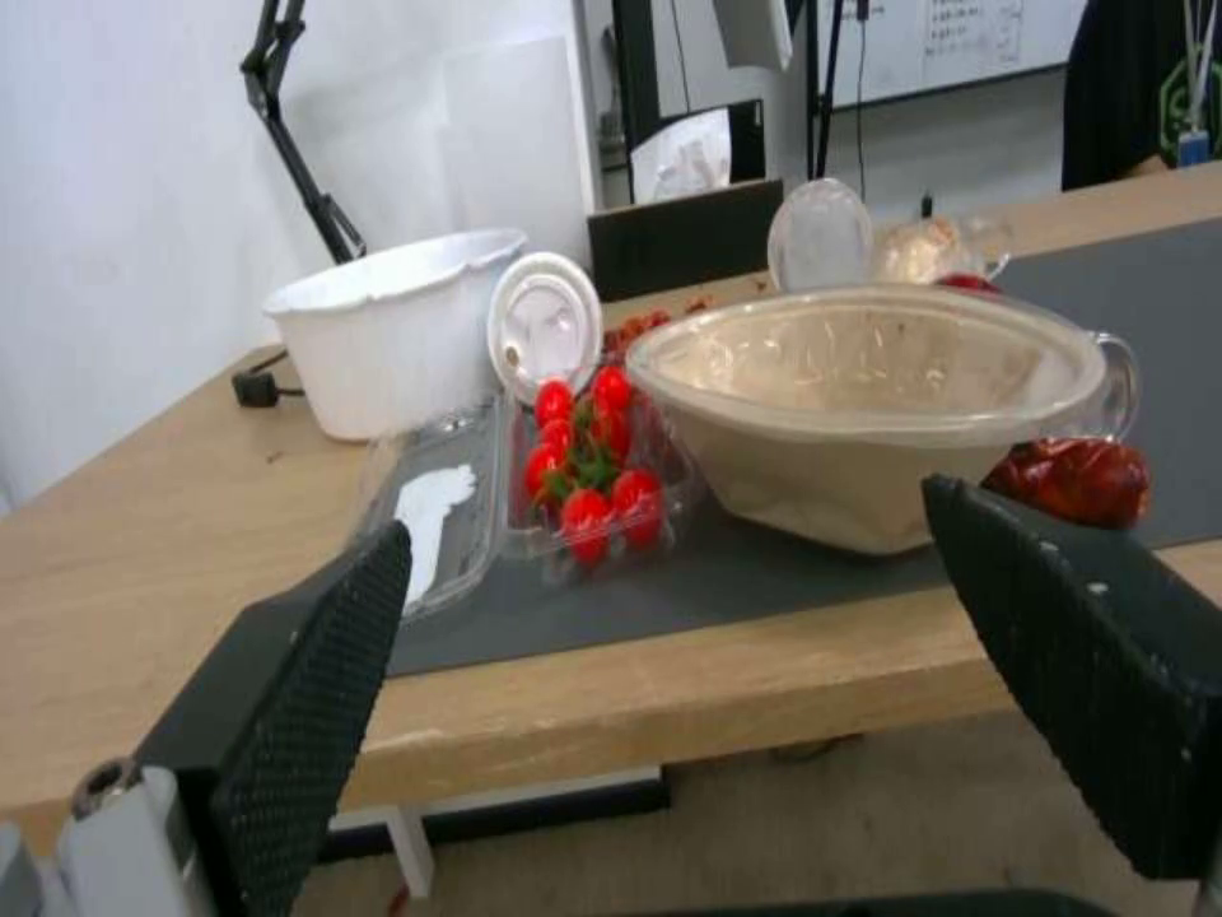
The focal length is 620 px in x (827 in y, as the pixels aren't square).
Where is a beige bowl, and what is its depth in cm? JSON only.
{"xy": [863, 431], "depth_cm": 21.5}
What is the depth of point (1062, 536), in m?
0.088
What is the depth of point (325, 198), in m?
0.684
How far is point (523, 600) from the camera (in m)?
0.295
